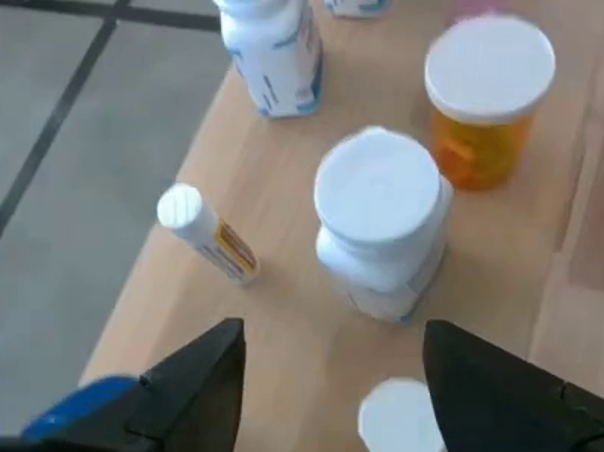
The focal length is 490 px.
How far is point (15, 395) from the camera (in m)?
1.38
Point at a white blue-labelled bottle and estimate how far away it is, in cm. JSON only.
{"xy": [271, 35], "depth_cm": 22.6}
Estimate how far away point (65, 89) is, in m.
1.78
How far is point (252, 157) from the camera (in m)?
0.27
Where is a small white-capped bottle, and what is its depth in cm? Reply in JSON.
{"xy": [186, 216], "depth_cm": 18.3}
